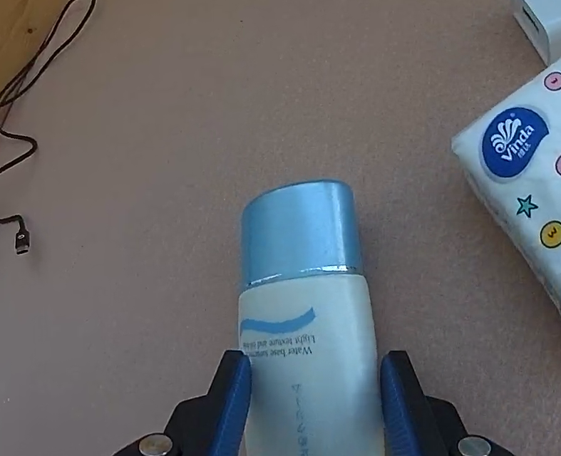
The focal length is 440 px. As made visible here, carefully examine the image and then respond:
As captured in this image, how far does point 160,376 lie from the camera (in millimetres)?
178

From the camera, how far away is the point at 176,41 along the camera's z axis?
0.249 m

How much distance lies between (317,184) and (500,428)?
0.090 meters

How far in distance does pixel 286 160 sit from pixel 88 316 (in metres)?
0.137

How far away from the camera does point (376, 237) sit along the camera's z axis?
0.144 meters

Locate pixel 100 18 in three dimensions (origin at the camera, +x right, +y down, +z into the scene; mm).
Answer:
(-164, -187, 339)

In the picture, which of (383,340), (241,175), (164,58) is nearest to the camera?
(383,340)

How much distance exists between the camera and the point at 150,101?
0.794ft

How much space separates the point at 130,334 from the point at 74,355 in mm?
53

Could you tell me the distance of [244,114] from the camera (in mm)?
195

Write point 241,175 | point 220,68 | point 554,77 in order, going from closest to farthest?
point 554,77, point 241,175, point 220,68

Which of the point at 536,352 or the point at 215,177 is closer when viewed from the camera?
the point at 536,352

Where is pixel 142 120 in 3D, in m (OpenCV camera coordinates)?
(-0.080, -0.062, 0.240)

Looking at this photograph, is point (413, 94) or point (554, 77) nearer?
point (554, 77)

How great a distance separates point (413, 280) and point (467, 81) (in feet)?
0.243

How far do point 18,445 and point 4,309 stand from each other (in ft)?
0.337

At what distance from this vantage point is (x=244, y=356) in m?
0.116

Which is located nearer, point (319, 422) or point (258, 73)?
point (319, 422)

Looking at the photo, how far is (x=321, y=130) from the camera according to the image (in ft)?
0.554

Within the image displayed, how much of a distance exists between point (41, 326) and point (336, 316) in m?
0.215

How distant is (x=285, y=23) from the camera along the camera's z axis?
0.201 meters

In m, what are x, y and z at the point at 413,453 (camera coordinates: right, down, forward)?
(0.025, 0.043, 0.074)

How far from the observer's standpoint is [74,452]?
0.655ft
